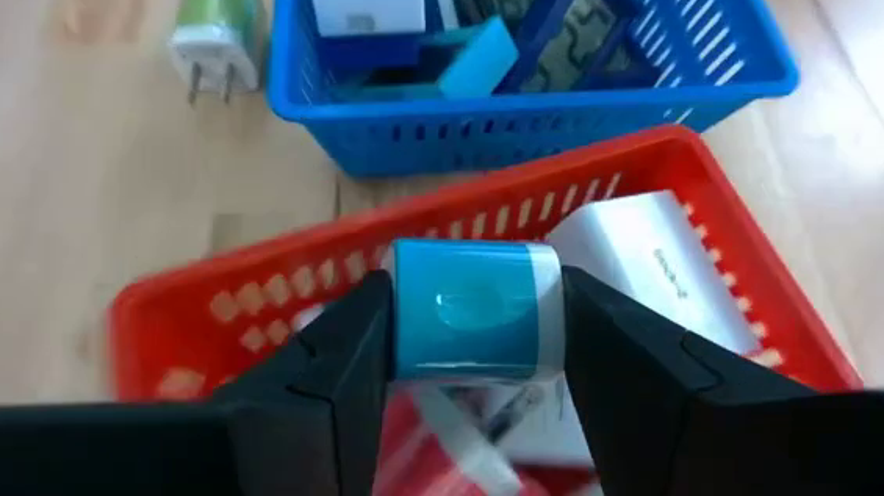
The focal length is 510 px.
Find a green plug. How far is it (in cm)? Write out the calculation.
Location: (216, 30)
Edges: (171, 37), (262, 37)
Size in pixels = 262 − 171 = 91 px
Physical size ≈ 3.5 cm
Distance = focal length × physical size / size in pixels = 510 × 3.5 / 91 = 19.6 cm
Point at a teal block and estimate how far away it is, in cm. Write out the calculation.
Location: (473, 309)
Edges: (478, 241), (478, 380)
Size in pixels = 380 − 241 = 139 px
Physical size ≈ 2.8 cm
Distance = focal length × physical size / size in pixels = 510 × 2.8 / 139 = 10.3 cm
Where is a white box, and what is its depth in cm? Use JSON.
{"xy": [650, 268], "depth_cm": 13.0}
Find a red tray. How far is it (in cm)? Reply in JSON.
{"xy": [174, 309], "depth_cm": 12.2}
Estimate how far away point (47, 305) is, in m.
0.171
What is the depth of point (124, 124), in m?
0.201
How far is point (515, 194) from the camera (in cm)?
13.8
